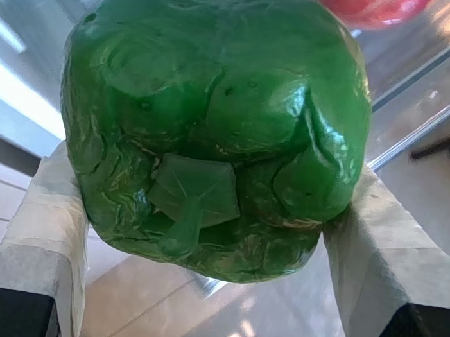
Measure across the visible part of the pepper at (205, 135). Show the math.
Physical size ≈ 6.4 cm
Opposite edges: (66, 136), (368, 134)
Size in the image = √((368 − 66)² + (136 − 134)²) = 302 px
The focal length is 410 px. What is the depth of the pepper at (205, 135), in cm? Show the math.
Depth = focal length × physical size ÷ size in the image = 410 × 6.4 ÷ 302 = 8.7 cm
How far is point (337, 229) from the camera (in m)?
0.096
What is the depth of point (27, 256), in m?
0.077
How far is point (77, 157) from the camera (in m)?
0.094
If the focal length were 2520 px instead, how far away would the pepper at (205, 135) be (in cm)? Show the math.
Depth = focal length × physical size ÷ size in the image = 2520 × 6.4 ÷ 302 = 53.4 cm
